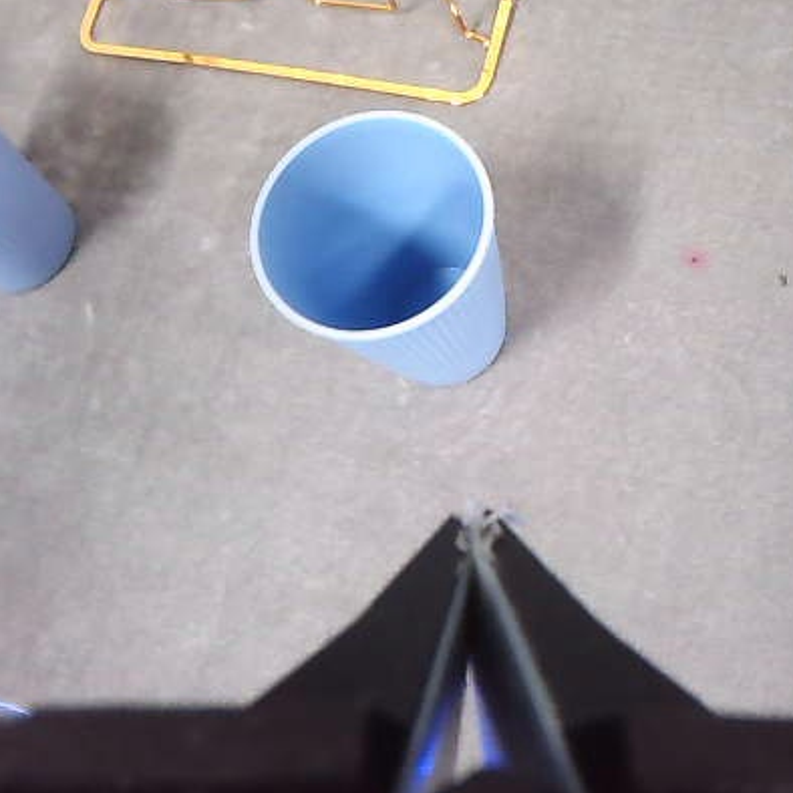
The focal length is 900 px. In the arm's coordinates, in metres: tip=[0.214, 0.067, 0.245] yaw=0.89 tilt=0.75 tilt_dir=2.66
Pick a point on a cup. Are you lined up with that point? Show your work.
Cup: pixel (371, 242)
Going straight down, the gripper lands at: (586, 642)
Offset right in the image ~ -0.079 m
Offset up in the image ~ 0.151 m
Image right, in the arm's axes = (cos(yaw), sin(yaw)) = (cos(0.89), sin(0.89)) = (0.629, 0.777)
Image up, in the arm's axes = (-sin(yaw), cos(yaw)) = (-0.777, 0.629)
Move = offset right * image right + offset up * image up = -0.079 * (0.629, 0.777) + 0.151 * (-0.777, 0.629) = (-0.167, 0.034) m
New position = tip + move = (0.214, 0.067) + (-0.167, 0.034) = (0.047, 0.101) m
Distance to move = sqrt((-0.167)**2 + 0.034**2) = 0.170 m
Lined up (within 0.02 m)? 0.170 >= 0.02, so no
